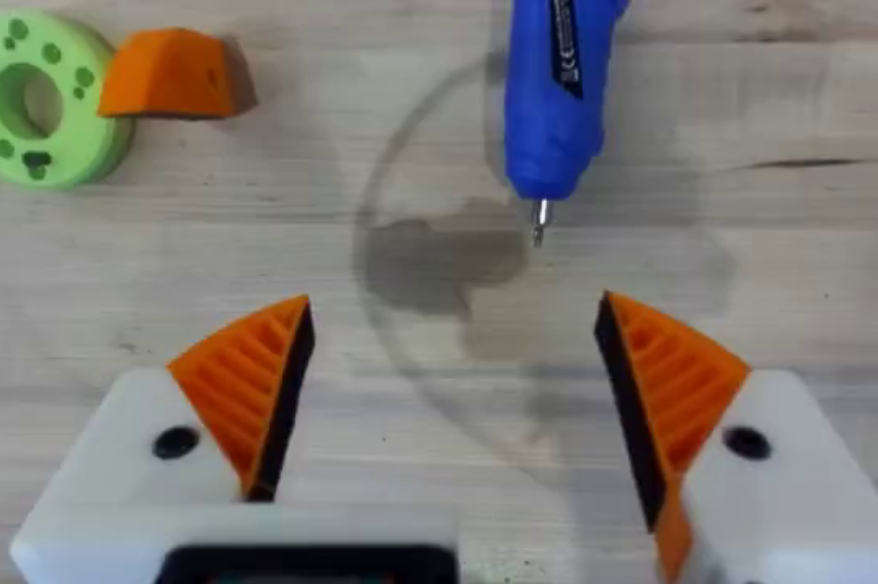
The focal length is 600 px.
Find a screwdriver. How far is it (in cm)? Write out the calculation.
Location: (558, 90)
Endpoints: (504, 114), (603, 123)
Apparent size = √((603 − 504)² + (123 − 114)²) = 99 px
Actual size ≈ 4.6 cm
Depth = focal length × actual size ÷ apparent size = 600 × 4.6 ÷ 99 = 27.9 cm
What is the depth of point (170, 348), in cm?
35.5
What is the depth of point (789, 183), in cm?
30.8
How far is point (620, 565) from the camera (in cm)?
37.1
